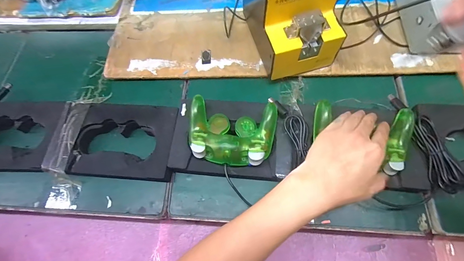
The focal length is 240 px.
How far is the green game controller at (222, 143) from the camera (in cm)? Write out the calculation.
Edge pixels: (188, 130), (275, 130)
Actual size ≈ 13.7 cm
Size in pixels = 275 − 188 = 87 px
Distance from the camera = focal length × actual size ÷ size in pixels = 240 × 13.7 ÷ 87 = 37.8 cm
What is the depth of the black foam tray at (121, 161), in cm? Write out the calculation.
Edge pixels: (74, 142), (171, 142)
Actual size ≈ 17.0 cm
Size in pixels = 171 − 74 = 97 px
Distance from the camera = focal length × actual size ÷ size in pixels = 240 × 17.0 ÷ 97 = 42.1 cm
